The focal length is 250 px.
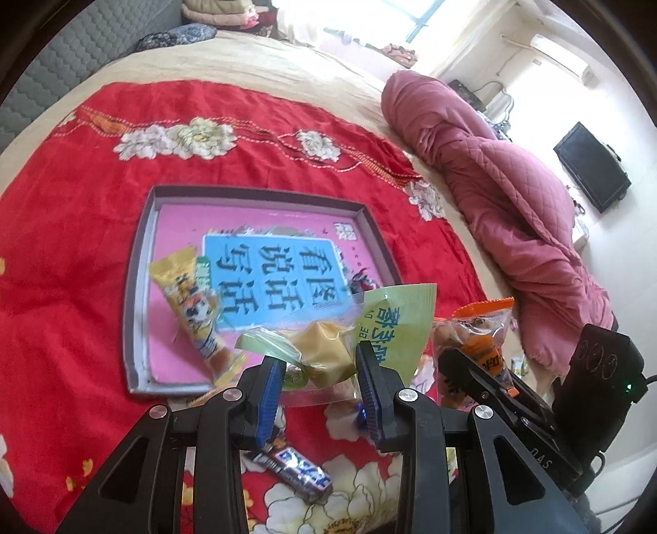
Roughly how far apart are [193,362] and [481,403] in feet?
0.737

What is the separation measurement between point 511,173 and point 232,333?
732mm

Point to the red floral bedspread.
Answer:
(61,287)

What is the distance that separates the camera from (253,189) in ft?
0.962

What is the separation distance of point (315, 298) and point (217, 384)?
0.142 m

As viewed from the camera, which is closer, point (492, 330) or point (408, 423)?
point (408, 423)

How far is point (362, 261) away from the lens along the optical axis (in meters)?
0.349

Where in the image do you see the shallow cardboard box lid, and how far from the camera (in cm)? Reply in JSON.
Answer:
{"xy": [135, 287], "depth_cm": 18.9}

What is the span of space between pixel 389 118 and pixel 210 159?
648 mm

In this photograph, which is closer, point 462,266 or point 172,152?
point 172,152

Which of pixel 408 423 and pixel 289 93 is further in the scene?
pixel 289 93

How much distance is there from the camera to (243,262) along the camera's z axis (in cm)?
26.9

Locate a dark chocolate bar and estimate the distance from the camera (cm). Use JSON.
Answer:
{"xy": [295, 468], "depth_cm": 17.2}

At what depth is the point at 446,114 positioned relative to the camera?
1.867 ft

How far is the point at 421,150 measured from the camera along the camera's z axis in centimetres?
67.5

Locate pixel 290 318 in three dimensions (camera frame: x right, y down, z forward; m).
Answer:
(-0.035, 0.038, 0.259)

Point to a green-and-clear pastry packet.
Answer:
(328,341)

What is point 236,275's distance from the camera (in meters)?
0.258

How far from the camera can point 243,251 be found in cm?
27.6

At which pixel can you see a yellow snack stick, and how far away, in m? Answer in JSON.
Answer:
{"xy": [193, 312], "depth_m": 0.169}

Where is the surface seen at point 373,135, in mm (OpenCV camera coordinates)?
(120, -353, 533)

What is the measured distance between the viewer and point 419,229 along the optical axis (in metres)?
0.458
